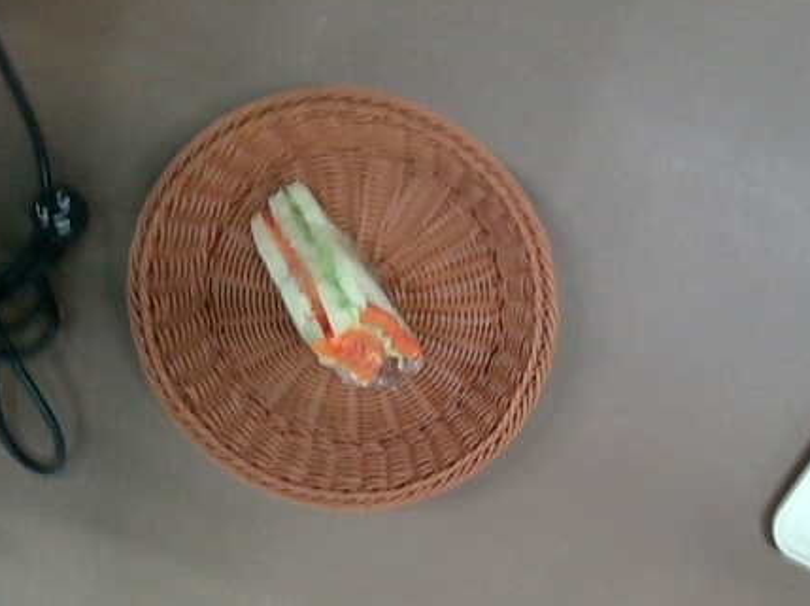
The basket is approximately 11.8 in in width.
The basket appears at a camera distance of 21.9 in.
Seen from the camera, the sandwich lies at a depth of 17.8 in.
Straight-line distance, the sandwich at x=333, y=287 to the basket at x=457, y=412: 6.0 in.
